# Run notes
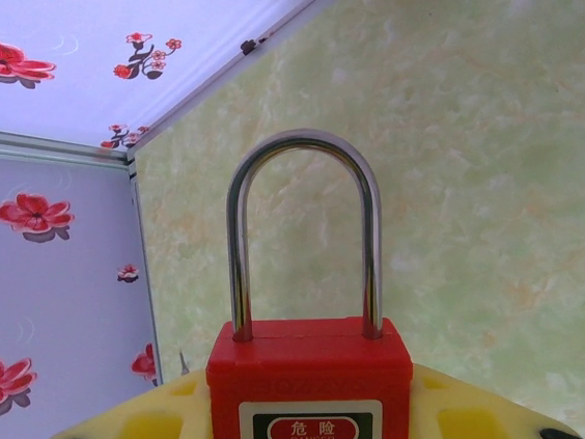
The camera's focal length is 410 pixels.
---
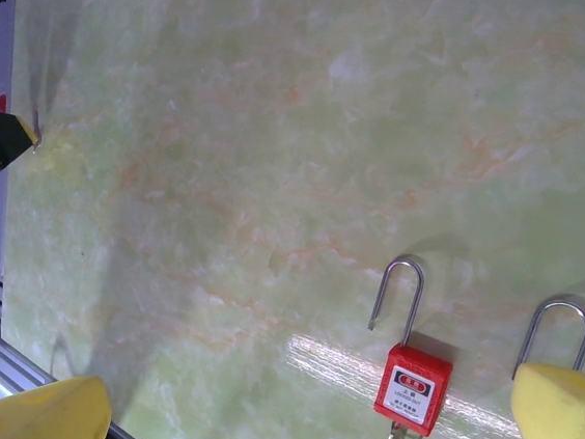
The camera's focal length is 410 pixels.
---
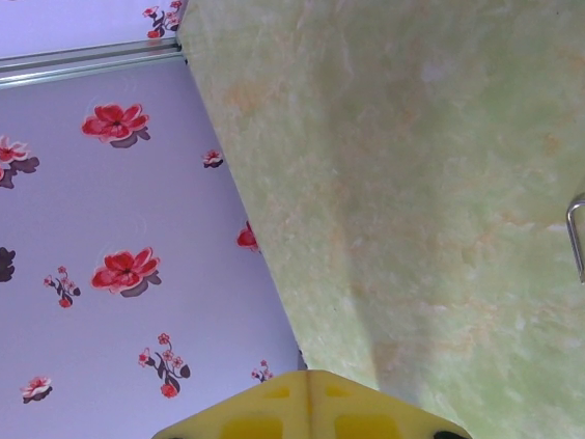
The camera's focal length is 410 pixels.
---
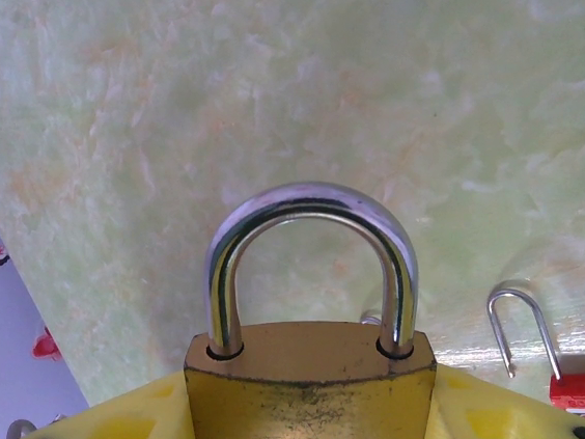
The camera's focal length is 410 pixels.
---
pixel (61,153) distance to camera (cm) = 44.9
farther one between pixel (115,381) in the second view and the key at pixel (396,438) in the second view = pixel (115,381) in the second view
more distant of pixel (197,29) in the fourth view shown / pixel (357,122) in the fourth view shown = pixel (197,29) in the fourth view shown
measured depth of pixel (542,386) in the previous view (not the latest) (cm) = 32.0
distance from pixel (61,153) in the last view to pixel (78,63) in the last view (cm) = 11.0
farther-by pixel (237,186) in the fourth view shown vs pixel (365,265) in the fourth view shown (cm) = 4.3
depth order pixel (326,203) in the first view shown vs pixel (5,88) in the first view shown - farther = pixel (5,88) in the first view shown
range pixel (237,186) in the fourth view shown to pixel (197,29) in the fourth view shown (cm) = 11.7
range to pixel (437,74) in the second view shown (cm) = 25.9
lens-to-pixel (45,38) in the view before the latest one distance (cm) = 66.8
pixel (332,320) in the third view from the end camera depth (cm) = 30.4
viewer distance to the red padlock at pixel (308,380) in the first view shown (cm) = 7.3
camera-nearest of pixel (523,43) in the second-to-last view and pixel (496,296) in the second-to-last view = pixel (523,43) in the second-to-last view
